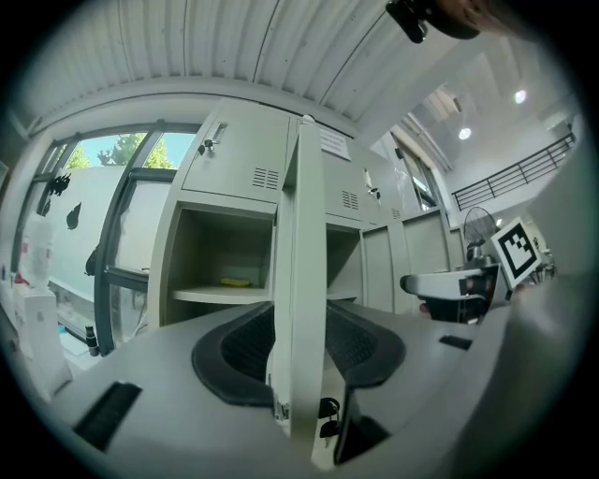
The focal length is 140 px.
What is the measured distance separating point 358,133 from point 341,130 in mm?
214

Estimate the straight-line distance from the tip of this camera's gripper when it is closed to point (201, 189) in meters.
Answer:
0.349

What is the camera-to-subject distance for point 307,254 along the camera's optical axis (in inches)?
3.65

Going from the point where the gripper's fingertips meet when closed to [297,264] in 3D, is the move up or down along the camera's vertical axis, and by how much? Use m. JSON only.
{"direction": "up", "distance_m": 0.035}

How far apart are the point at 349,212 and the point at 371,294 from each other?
27.3 centimetres

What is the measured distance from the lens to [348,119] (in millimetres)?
1327

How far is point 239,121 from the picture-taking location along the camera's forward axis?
1.261 feet

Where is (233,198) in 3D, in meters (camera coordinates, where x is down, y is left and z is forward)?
(-0.091, 0.157, 0.323)

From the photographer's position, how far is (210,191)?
0.305m

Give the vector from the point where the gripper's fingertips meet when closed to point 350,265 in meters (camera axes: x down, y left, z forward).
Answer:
(0.057, -0.190, 0.399)

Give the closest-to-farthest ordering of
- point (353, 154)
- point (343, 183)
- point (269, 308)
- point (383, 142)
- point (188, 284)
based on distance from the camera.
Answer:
point (269, 308) < point (188, 284) < point (343, 183) < point (353, 154) < point (383, 142)

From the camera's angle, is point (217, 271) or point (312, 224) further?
point (217, 271)

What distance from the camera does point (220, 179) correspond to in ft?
1.053

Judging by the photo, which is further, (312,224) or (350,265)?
(350,265)

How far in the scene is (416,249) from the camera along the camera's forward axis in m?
0.302

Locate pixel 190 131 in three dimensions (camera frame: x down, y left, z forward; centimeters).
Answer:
(-106.6, 109.0, 103.2)

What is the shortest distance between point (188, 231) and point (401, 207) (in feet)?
2.938

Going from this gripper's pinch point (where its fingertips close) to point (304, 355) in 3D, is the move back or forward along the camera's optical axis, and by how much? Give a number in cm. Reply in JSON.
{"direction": "back", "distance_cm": 3.8}

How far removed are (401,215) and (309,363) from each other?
0.736m

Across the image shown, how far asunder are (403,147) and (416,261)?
500.2 centimetres

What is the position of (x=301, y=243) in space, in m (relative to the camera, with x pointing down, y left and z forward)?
(0.005, -0.003, 0.094)

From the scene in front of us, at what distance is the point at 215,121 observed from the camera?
13.87 inches

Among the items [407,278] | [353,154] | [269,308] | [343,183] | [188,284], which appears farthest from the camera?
[353,154]

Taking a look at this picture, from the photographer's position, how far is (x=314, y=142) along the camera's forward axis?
0.112m

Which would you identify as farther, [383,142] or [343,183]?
[383,142]

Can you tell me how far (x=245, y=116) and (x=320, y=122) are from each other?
122.6cm

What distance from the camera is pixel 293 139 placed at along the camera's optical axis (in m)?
0.445
